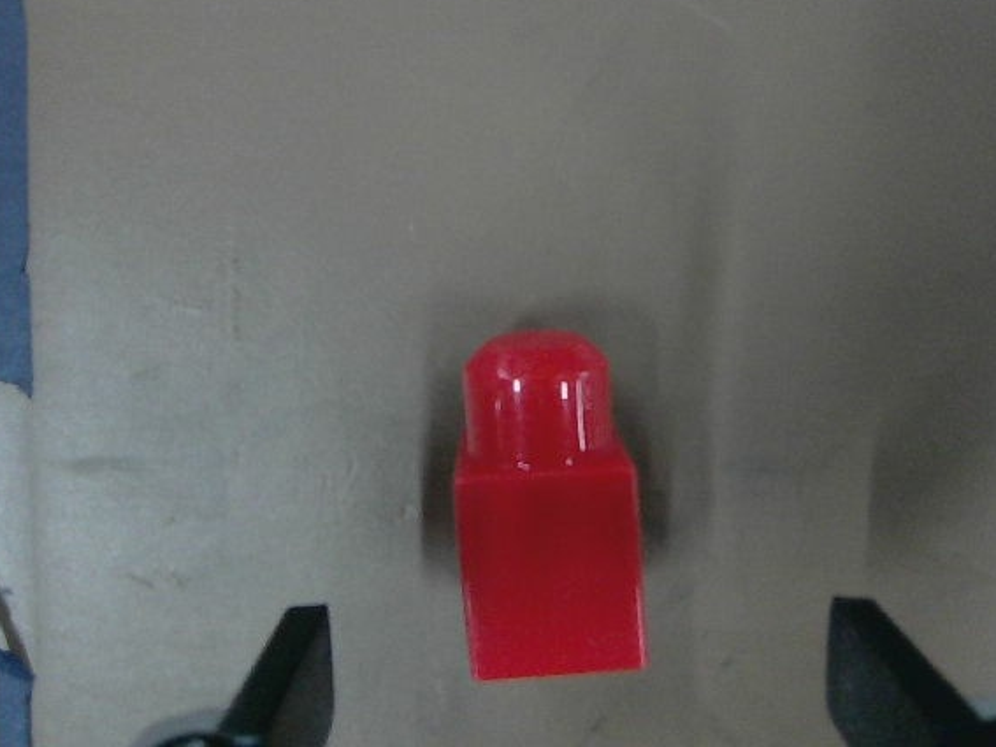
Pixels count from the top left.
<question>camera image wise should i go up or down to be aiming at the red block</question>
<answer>up</answer>
